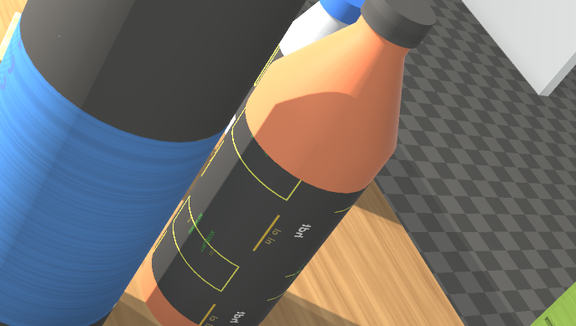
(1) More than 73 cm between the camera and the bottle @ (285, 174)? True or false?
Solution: false
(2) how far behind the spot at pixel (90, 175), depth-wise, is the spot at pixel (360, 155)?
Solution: 7.4 cm
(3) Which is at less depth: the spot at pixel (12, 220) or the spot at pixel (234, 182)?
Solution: the spot at pixel (12, 220)
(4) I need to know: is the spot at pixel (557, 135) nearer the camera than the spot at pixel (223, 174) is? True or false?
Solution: false
